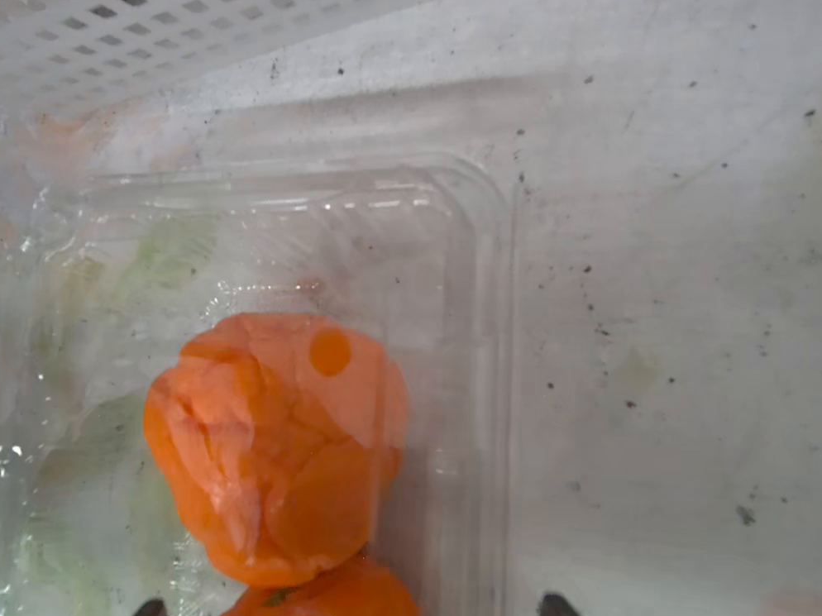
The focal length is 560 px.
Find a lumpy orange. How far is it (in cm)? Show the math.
Position in the image: (277, 408)
Edge pixels: (173, 495), (404, 383)
Size in the image = √((404 − 173)² + (495 − 383)²) = 257 px
True size ≈ 6.7 cm
Distance from the camera = focal length × true size / size in the image = 560 × 6.7 / 257 = 14.6 cm
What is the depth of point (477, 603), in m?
0.15
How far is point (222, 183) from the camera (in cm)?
20.3
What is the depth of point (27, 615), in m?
0.21
